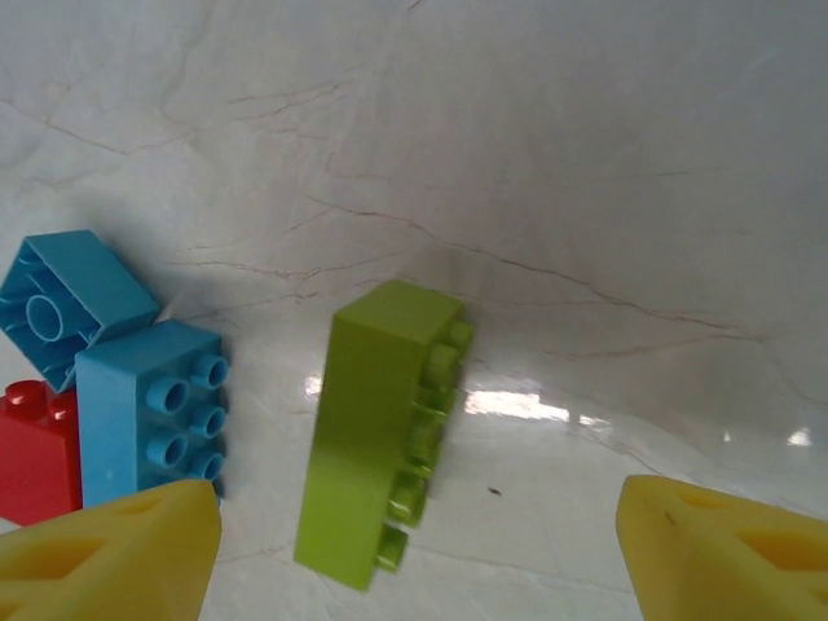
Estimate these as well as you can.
Query: A hand reaching in from which edge of the photo is more likely to knock the light blue brick @ (155, 408), left or right?
Result: left
Query: After swapping the positions of the lime green brick @ (382, 434) and the light blue brick @ (155, 408) in an editor, which side of the light blue brick @ (155, 408) is the lime green brick @ (382, 434) on, left or right?
Result: left
